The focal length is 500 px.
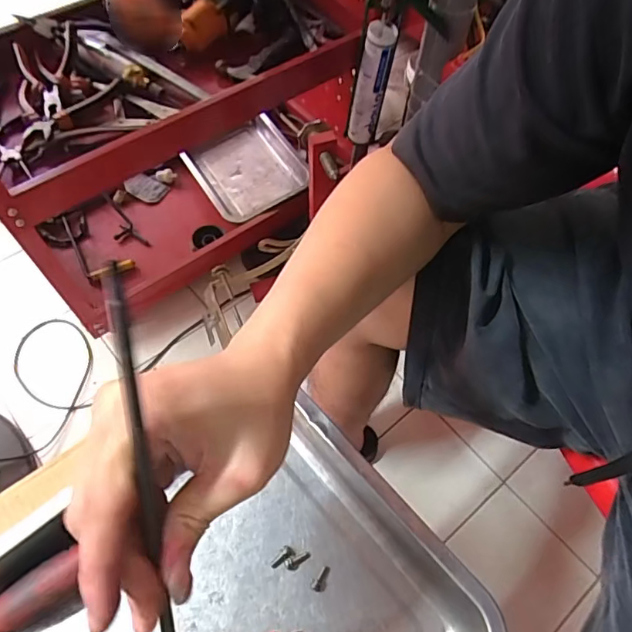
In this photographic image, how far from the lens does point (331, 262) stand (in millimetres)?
320

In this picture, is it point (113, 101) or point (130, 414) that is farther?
point (113, 101)

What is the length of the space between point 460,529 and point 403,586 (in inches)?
19.74

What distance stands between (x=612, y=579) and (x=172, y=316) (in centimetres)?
83.9

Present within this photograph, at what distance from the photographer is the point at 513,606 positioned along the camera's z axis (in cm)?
76.6

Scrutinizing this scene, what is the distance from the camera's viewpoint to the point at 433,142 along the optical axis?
35.7cm

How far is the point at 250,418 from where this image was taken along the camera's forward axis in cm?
23.7

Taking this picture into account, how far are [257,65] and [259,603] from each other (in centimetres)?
79.4

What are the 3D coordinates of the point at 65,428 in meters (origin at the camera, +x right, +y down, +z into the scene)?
(-0.446, 0.202, 0.907)

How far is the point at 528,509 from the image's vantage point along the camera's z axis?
0.842 metres

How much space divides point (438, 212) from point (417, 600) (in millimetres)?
295

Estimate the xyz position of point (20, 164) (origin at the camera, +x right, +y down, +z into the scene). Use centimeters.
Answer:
(-42.4, -21.6, 74.4)

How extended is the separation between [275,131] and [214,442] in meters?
1.061

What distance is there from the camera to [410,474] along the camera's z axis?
87.3 cm

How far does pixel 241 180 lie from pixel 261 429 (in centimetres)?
95.5

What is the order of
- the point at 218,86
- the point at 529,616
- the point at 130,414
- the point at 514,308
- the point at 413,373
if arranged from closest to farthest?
the point at 130,414 → the point at 514,308 → the point at 413,373 → the point at 529,616 → the point at 218,86

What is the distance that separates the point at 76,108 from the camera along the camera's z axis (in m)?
0.752

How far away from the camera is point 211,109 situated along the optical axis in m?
0.758

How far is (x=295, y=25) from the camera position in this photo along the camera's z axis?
90.4cm

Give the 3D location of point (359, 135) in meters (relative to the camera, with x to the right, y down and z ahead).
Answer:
(0.085, -0.346, 0.979)

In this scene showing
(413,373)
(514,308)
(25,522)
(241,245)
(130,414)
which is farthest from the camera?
(241,245)

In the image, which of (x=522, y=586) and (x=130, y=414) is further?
(x=522, y=586)

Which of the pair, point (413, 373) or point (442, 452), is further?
point (442, 452)
